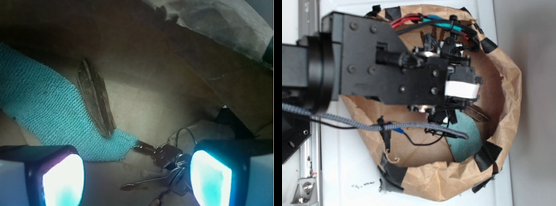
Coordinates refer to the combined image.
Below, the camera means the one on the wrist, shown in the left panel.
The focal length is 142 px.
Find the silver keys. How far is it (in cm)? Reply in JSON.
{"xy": [169, 165], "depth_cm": 13.7}
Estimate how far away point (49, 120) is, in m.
0.11
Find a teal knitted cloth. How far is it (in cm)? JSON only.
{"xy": [51, 111], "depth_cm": 11.1}
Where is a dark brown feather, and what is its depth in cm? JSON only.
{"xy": [96, 99], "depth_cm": 11.8}
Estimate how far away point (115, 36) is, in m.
0.10
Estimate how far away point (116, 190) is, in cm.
12.4
